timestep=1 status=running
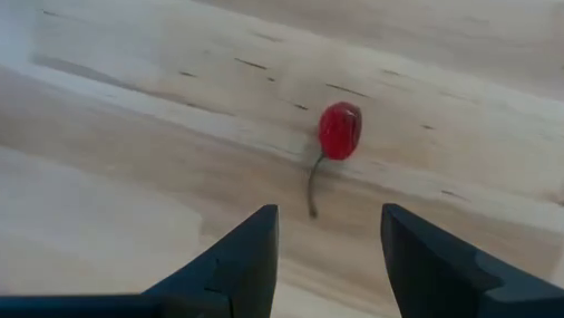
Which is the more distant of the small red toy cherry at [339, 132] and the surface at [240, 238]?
the small red toy cherry at [339, 132]

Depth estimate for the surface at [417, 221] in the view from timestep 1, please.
~9.0 cm

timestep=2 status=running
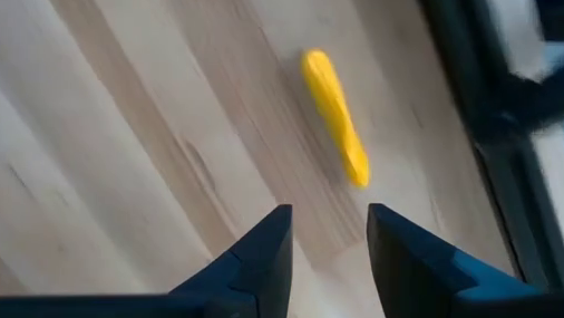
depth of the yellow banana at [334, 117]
~16.5 cm

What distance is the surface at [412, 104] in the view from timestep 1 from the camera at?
~16.9 cm

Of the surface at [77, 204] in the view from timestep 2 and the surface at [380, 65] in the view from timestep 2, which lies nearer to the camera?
the surface at [380, 65] in the view from timestep 2

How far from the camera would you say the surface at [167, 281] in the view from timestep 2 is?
~21.1 cm

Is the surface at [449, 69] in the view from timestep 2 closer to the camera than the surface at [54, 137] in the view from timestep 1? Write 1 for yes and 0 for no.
1

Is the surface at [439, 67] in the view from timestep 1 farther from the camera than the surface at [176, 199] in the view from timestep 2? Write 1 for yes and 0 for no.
0

